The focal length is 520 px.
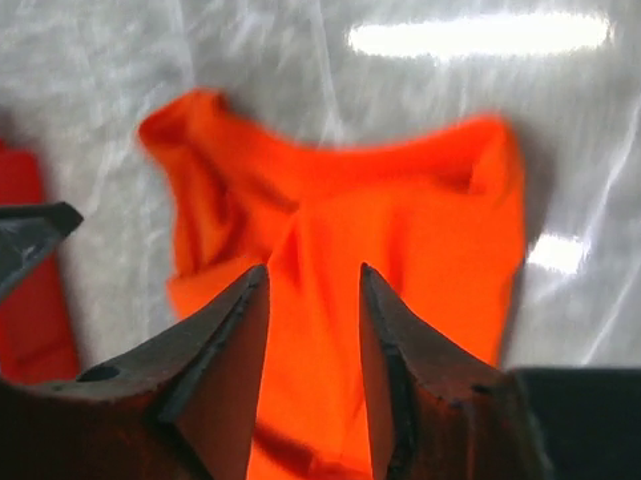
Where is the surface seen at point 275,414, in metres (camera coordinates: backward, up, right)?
(-0.334, -0.109, -0.028)

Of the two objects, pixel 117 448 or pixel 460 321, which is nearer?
pixel 117 448

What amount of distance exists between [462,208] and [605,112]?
0.207 feet

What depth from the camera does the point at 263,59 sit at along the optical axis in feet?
0.901

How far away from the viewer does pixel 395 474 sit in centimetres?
7.7

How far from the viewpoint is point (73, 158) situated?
1.473ft

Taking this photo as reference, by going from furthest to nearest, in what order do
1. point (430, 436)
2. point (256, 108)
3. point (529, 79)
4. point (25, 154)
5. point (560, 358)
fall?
point (25, 154) > point (256, 108) > point (560, 358) > point (529, 79) > point (430, 436)

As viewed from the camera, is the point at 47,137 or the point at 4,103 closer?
the point at 47,137

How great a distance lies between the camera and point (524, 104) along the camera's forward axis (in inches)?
7.75

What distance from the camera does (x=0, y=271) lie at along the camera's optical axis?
0.231 m

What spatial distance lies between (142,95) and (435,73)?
221 millimetres

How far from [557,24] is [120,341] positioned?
1.487 feet

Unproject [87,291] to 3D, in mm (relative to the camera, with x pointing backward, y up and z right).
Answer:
(-514, -50, -227)

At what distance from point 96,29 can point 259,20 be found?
6.56 inches

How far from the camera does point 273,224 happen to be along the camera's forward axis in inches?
11.29

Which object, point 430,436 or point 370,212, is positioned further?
point 370,212

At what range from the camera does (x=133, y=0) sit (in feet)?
1.084

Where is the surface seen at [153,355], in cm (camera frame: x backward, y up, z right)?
(-8.5, -1.8, -2.7)

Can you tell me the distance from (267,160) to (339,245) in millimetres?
64

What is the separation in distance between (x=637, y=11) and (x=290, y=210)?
175mm

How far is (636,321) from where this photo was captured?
0.196 metres

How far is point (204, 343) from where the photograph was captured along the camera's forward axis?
9.1 centimetres

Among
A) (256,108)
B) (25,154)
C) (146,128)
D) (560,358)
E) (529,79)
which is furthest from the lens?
(25,154)
